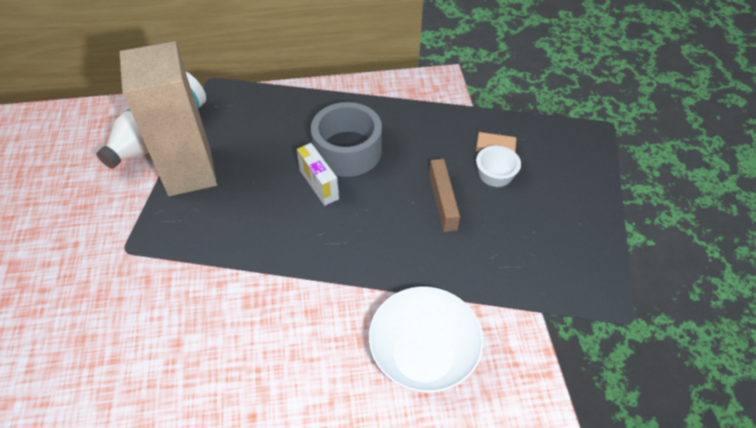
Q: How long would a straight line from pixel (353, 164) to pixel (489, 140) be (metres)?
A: 0.200
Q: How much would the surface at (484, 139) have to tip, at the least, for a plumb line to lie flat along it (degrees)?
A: 90
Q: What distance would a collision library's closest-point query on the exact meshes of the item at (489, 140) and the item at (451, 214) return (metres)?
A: 0.066
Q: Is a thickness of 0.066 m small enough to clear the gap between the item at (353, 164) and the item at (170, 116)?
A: yes
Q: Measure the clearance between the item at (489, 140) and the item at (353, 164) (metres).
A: 0.134
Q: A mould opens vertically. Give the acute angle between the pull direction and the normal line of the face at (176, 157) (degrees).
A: 90
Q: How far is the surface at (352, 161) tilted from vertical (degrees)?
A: 0
